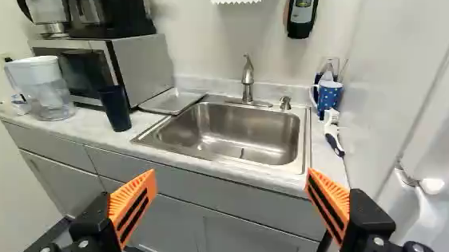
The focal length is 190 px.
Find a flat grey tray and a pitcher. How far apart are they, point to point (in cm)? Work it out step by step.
Flat grey tray: at (173, 100), depth: about 102.3 cm
Pitcher: at (41, 89), depth: about 75.9 cm
Difference across the image: about 46.7 cm
Depth difference = 102.3 - 75.9 = 26.4 cm
Straight-line distance = sqrt(difference across the image^2 + depth difference^2) = sqrt(46.7^2 + 26.4^2) = 53.6 cm
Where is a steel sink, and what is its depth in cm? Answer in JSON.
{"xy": [302, 141], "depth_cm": 67.9}
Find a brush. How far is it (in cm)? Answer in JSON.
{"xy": [332, 132], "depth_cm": 70.2}
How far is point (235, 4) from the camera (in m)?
0.895
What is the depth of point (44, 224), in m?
1.206
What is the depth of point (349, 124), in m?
0.601
